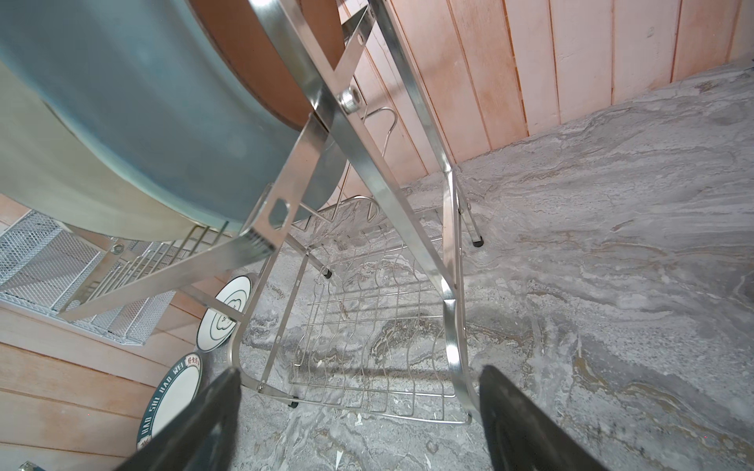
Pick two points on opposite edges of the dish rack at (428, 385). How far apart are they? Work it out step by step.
True size: about 45.6 cm
Edges: (258, 392), (396, 29)
Size in the image = sqrt((396 - 258)^2 + (392 - 29)^2) = 388 px
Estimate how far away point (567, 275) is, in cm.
32.2
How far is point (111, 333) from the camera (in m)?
0.575
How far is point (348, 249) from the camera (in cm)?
59.0
